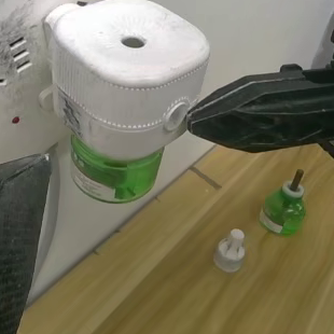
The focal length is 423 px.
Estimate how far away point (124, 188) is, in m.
0.178
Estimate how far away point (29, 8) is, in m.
0.161
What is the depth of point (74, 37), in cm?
14.7
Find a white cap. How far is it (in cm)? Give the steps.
Position in the image: (229, 251)
Edge pixels: (218, 245), (244, 255)
Apparent size = sqrt((244 - 218)^2 + (255 - 245)^2) = 28 px
Real size: about 2.5 cm
Distance from the camera = focal length * real size / apparent size = 423 * 2.5 / 28 = 37.8 cm
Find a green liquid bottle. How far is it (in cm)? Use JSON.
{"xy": [110, 175], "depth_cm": 17.2}
